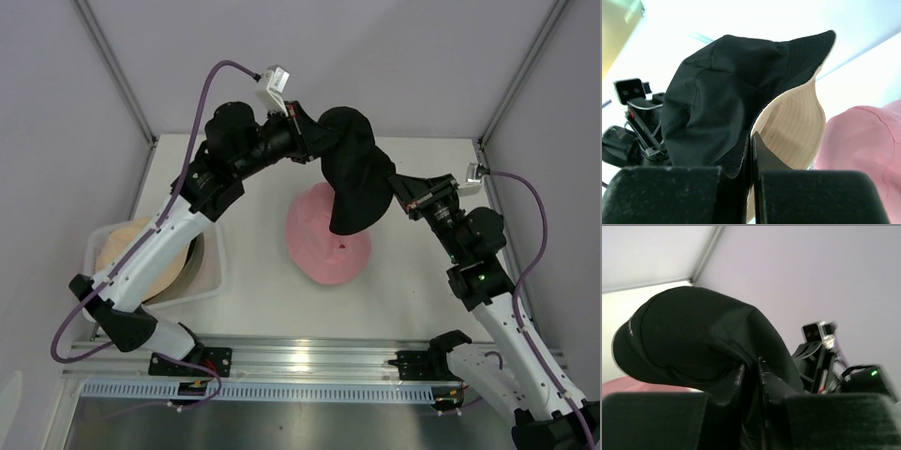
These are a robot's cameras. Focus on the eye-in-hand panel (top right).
Question: the depth at the spot at pixel x=866, y=53? In cm, please. Tell me briefly.
Answer: Somewhere near 64.8 centimeters.

Question: the depth at the spot at pixel x=617, y=142? In cm, please. Tell me briefly.
Answer: Somewhere near 30.7 centimeters.

Question: the depth at the spot at pixel x=853, y=112? In cm, please. Tell me briefly.
Answer: Somewhere near 25.9 centimeters.

Question: the depth at the spot at pixel x=624, y=22? In cm, please. Tell me briefly.
Answer: Somewhere near 81.5 centimeters.

